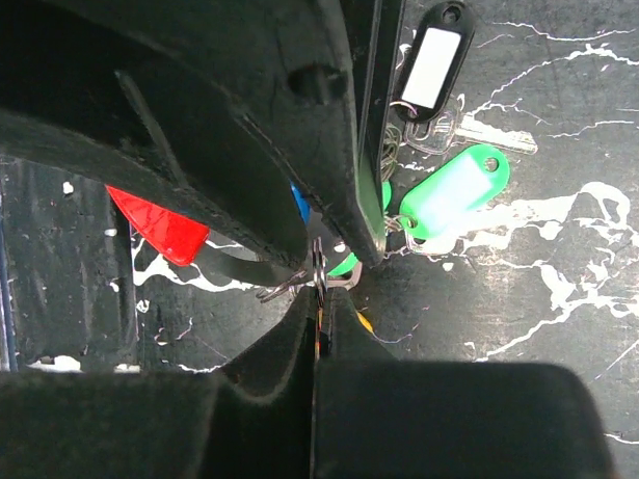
(1) Compute the depth of the spot at pixel (x=276, y=121) in camera coordinates. Report lengths in mm. Return JSON.
Solution: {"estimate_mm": 69}
(2) If I'm looking through this camera, how far away is the spot at pixel (x=153, y=419) (mm)? Return JSON.
Solution: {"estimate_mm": 32}
(3) Find the depth of the spot at pixel (x=522, y=31). Report lengths in mm. Return JSON.
Solution: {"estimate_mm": 170}
(4) Given 82 mm, is the spot at pixel (x=411, y=216) nearer the camera than that? Return JSON.
Solution: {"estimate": false}
(5) Please tell me the depth of the spot at pixel (x=529, y=277) as seen from the camera. Report lengths in mm. Return JSON.
Solution: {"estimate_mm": 181}
(6) what depth is the spot at pixel (x=423, y=72) at
Report lengths in mm. Return JSON.
Solution: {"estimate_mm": 177}
(7) depth from camera for the spot at pixel (x=418, y=62)
Report lengths in mm. Return JSON.
Solution: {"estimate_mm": 178}
